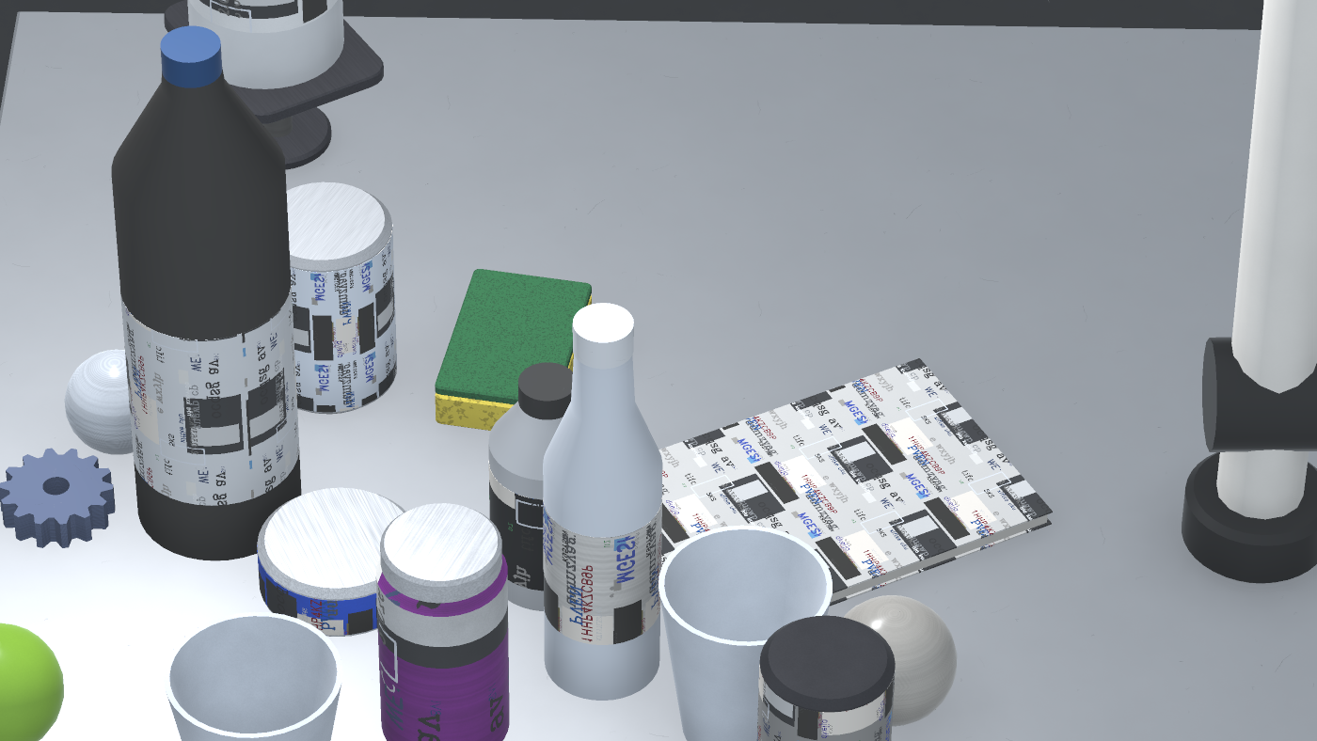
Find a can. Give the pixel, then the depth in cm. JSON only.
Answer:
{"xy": [341, 296], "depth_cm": 272.9}

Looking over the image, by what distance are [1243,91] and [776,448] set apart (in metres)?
0.432

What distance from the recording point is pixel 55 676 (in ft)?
8.428

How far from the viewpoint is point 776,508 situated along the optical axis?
272.0 cm

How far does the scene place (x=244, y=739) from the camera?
8.168ft

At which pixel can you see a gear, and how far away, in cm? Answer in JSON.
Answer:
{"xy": [56, 497], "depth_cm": 270.9}

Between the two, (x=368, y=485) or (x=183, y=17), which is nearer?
(x=368, y=485)

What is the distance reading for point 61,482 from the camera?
107.24 inches

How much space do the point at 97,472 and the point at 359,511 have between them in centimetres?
15.2

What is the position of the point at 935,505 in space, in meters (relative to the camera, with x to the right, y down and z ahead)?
(0.148, 0.072, 2.723)

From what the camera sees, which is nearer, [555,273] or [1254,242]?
[1254,242]

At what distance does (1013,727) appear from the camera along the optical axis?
261.2 cm

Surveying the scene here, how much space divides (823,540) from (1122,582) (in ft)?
0.524

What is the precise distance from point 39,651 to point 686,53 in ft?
2.163

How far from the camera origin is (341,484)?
2.745 metres

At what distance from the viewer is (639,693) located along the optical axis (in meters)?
2.627

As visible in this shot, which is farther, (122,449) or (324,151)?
(324,151)

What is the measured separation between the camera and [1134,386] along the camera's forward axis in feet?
9.225

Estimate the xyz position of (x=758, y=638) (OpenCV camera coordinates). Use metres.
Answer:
(0.051, 0.138, 2.613)
